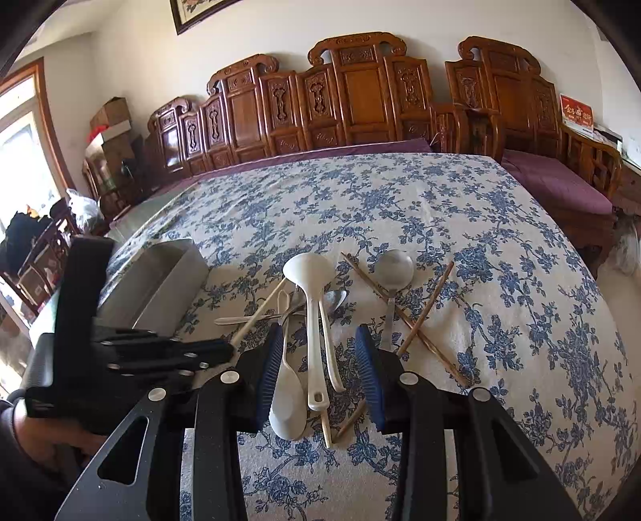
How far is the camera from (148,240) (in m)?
0.488

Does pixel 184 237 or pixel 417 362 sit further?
pixel 184 237

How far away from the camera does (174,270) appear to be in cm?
26.6

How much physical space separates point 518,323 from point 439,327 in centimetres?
8.7

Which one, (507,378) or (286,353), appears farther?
(286,353)

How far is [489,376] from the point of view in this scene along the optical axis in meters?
0.152

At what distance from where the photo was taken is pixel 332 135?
1.171 metres

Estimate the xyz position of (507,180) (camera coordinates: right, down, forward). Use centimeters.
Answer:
(41.0, -19.6, 39.3)

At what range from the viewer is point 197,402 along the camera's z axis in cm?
6.3

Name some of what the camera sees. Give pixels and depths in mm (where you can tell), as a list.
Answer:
- blue floral cloth [480,320]: 192 mm
- grey tray [160,281]
- purple cushioned bench [561,184]
- white spoon [286,408]: 161 mm
- chopstick [261,309]: 262 mm

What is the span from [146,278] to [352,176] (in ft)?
1.482

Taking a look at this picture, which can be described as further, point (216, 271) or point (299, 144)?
point (299, 144)

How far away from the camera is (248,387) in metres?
0.073

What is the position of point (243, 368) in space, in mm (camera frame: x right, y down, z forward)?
(-28, 36, 83)

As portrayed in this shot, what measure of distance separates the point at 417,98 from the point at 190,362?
135.2 cm

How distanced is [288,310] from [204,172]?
1567 millimetres

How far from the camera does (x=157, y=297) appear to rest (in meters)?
0.235

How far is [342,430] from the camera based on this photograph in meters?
0.152
